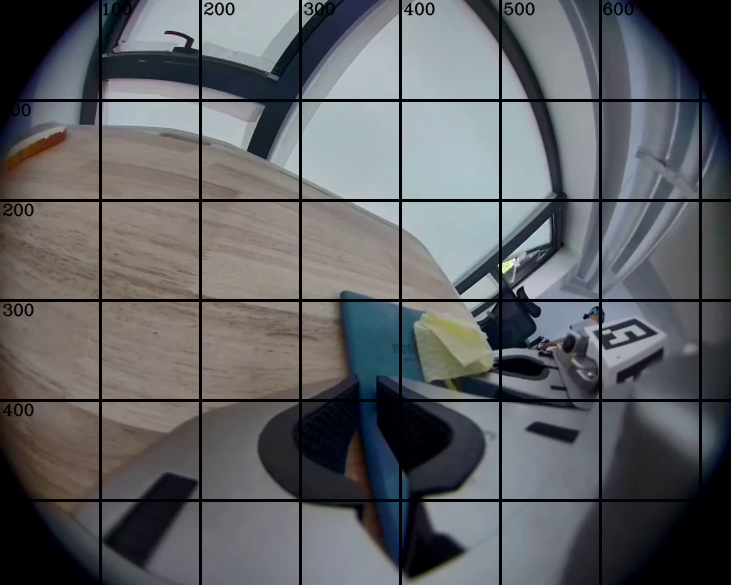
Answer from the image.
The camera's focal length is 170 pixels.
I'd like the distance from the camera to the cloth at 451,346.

Roughly 13.6 cm

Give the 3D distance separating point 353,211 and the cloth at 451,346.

Roughly 31.8 cm

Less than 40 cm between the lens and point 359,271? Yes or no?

Yes

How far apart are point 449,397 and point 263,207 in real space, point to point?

Roughly 24.2 cm

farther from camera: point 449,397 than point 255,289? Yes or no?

No

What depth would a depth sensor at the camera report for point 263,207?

Roughly 17.3 cm

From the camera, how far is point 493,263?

Roughly 126.9 cm

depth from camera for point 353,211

Roughly 34.5 cm

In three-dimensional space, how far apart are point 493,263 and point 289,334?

Roughly 166.3 cm

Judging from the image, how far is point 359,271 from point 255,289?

Roughly 12.1 cm

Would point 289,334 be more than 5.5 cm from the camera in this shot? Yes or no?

Yes

